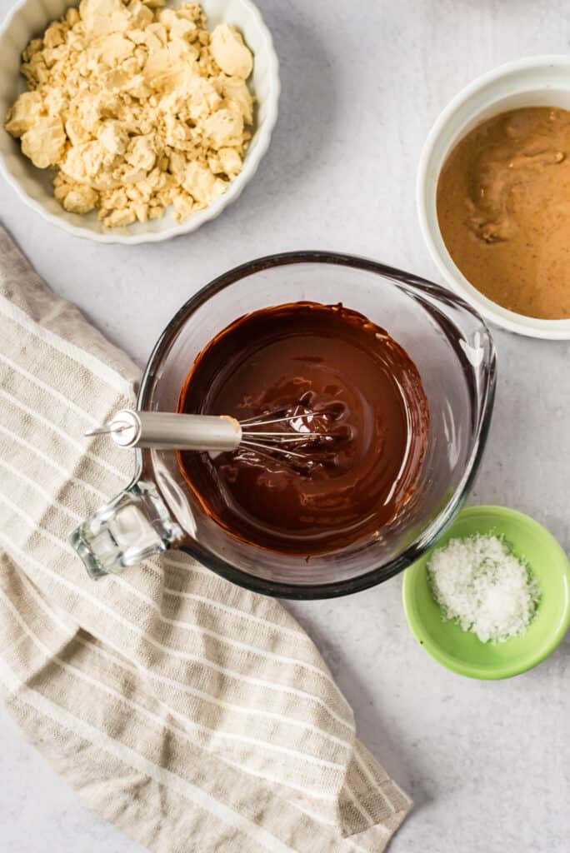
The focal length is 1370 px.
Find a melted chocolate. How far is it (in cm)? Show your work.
Pixel: (315, 399)
Endpoints: (308, 555), (310, 302)
Span in the image = sqrt((310 - 308)**2 + (555 - 302)**2) = 253 px
Physical span ~ 11.9 cm
Depth = focal length * physical span / span in the image = 1370 * 11.9 / 253 = 64.4 cm
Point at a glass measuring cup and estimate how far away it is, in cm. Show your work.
Pixel: (442, 466)
Endpoints: (87, 569), (480, 320)
Span in the image = sqrt((480 - 87)**2 + (569 - 320)**2) = 465 px
Physical span ~ 21.7 cm
Depth = focal length * physical span / span in the image = 1370 * 21.7 / 465 = 63.9 cm
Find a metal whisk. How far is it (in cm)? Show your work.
Pixel: (218, 431)
Endpoints: (87, 431), (331, 436)
Span in the image = sqrt((331 - 87)**2 + (436 - 431)**2) = 244 px
Physical span ~ 9.9 cm
Depth = focal length * physical span / span in the image = 1370 * 9.9 / 244 = 55.6 cm
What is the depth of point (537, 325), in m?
0.689
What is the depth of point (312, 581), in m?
0.625
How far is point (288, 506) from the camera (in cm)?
63.9
